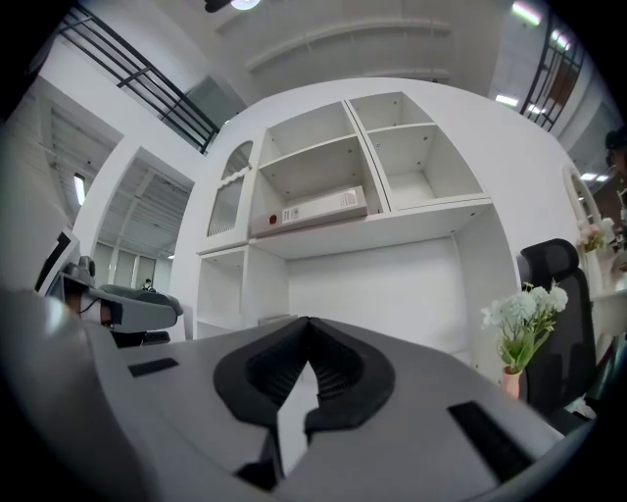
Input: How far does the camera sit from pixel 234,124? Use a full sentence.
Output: The depth of pixel 234,124 is 1686 millimetres.
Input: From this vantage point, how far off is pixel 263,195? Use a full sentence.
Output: The camera sees pixel 263,195 at a depth of 557 millimetres.
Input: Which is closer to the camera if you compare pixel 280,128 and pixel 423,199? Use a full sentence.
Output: Between pixel 280,128 and pixel 423,199, the one that comes first in depth is pixel 423,199.
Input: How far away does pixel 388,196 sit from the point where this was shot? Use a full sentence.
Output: Pixel 388,196 is at a depth of 331 millimetres.
